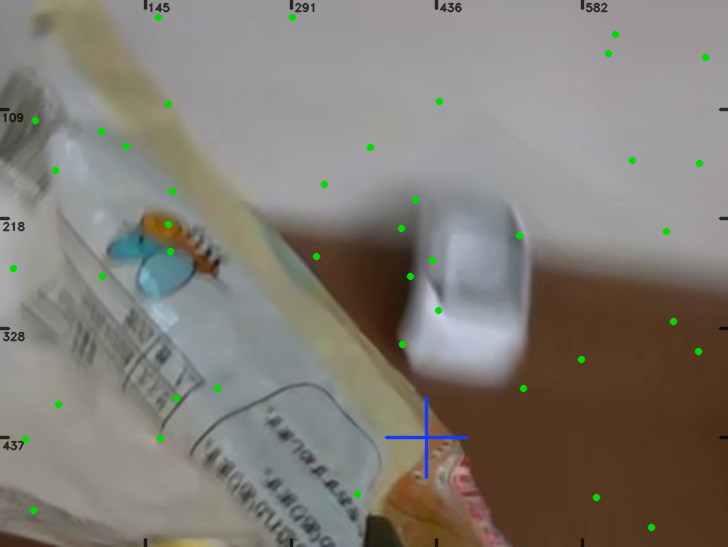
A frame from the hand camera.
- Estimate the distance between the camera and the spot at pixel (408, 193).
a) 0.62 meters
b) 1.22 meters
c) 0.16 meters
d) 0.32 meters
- a)
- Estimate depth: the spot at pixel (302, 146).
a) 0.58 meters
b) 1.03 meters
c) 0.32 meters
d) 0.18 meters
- a)
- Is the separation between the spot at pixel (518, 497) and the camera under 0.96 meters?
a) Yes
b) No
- a)
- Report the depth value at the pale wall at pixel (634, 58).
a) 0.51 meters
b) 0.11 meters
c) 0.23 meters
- a)
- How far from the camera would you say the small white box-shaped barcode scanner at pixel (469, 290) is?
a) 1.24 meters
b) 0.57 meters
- b)
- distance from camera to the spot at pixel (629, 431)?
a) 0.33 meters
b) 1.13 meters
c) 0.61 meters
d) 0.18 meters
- c)
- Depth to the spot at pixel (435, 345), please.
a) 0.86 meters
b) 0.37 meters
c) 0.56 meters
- c)
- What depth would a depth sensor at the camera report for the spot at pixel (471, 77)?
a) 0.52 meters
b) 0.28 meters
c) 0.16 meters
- a)
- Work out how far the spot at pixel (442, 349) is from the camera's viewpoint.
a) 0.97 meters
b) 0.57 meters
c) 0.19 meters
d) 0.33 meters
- b)
